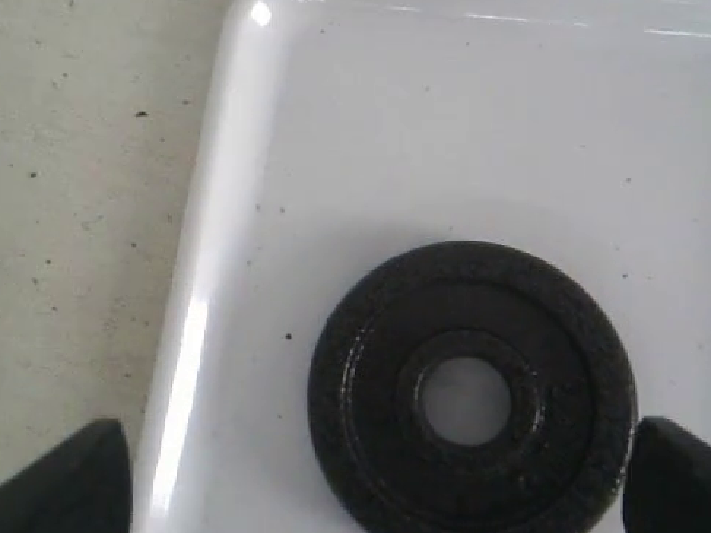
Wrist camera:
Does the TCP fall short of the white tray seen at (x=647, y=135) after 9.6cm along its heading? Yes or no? yes
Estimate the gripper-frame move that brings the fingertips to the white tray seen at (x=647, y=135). right 8.3cm, then up 3.5cm, then forward 12.2cm
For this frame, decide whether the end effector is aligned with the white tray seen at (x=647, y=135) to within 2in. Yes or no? no
